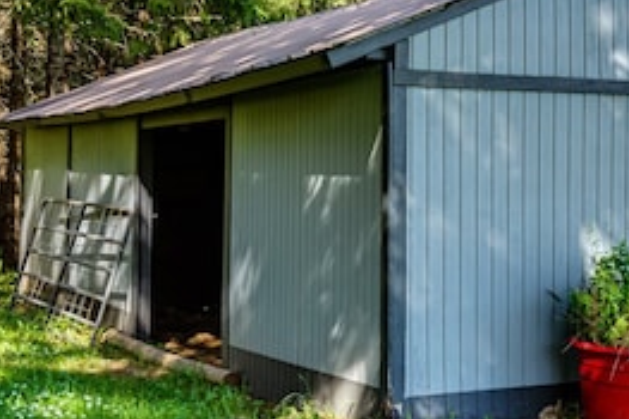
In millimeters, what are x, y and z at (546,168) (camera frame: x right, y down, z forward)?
(1580, -282, 7372)

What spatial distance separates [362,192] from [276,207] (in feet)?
4.52

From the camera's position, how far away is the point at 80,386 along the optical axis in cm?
822

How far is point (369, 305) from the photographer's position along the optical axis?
711cm

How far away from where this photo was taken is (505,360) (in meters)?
7.20

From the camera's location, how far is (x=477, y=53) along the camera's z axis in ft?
23.5

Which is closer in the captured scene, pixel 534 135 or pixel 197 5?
pixel 534 135

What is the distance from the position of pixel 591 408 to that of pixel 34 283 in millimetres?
9056

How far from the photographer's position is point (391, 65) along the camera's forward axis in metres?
6.88

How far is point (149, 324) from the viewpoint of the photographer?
37.2 ft

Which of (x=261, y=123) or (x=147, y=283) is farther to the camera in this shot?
(x=147, y=283)

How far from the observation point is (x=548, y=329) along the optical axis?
7.34 meters

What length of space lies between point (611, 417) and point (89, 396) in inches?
136

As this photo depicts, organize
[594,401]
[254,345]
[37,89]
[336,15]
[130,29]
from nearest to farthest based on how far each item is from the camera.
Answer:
1. [594,401]
2. [254,345]
3. [336,15]
4. [130,29]
5. [37,89]

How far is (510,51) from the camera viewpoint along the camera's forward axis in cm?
728

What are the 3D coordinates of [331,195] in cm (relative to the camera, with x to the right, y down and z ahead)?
(12, -10, 769)

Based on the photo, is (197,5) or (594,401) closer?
(594,401)

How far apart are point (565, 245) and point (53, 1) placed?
27.6 feet

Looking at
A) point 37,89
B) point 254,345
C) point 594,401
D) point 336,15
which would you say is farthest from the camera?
point 37,89

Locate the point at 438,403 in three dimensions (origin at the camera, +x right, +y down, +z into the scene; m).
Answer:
(0.80, 1.25, 6.97)

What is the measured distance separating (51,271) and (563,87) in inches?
314

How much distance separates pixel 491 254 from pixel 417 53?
4.60ft

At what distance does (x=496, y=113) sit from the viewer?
723 centimetres
